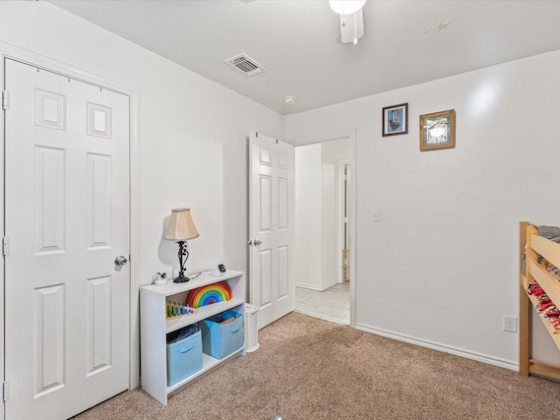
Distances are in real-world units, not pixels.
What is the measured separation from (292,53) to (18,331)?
7.82ft

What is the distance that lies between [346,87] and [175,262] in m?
2.16

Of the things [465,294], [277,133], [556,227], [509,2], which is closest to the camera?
[509,2]

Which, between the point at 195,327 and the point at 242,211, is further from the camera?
the point at 242,211

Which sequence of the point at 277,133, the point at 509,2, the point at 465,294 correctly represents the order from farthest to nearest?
the point at 277,133, the point at 465,294, the point at 509,2

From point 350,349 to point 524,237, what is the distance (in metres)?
1.61

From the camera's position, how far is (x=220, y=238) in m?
2.65

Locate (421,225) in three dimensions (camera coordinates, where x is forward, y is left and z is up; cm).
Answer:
(257, -128, -14)

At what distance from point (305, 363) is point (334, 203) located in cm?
280

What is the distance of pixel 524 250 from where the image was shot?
82.0 inches

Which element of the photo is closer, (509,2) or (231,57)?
(509,2)

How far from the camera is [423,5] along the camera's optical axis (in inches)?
62.2

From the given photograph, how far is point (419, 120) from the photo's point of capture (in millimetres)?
2566

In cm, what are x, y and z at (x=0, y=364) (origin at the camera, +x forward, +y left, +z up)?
(144, 140, -78)

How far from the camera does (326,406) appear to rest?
1775 mm

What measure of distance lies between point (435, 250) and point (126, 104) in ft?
8.85

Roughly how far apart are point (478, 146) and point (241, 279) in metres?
2.26

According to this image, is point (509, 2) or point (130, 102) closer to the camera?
point (509, 2)

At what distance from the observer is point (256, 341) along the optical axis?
8.29 feet

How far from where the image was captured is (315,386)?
198cm

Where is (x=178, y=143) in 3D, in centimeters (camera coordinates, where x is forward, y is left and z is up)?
(227, 81, 53)

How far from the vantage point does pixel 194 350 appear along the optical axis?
2.01 metres

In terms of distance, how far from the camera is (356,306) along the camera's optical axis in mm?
2920
